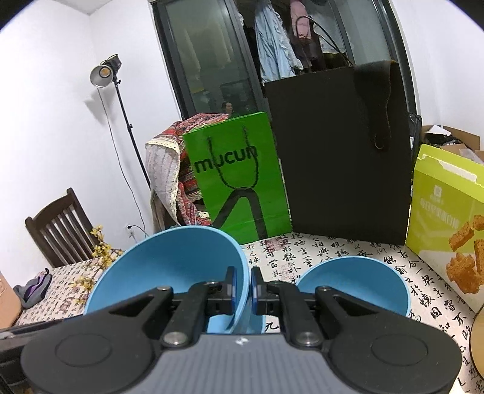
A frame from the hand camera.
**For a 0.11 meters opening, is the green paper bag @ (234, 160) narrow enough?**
No.

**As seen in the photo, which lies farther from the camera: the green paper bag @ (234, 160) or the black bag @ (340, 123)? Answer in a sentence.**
Seen from the camera, of the green paper bag @ (234, 160) and the black bag @ (340, 123) the further one is the green paper bag.

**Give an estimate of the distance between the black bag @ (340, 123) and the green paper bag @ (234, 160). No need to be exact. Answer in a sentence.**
The estimated distance from the green paper bag @ (234, 160) to the black bag @ (340, 123) is 21 centimeters.

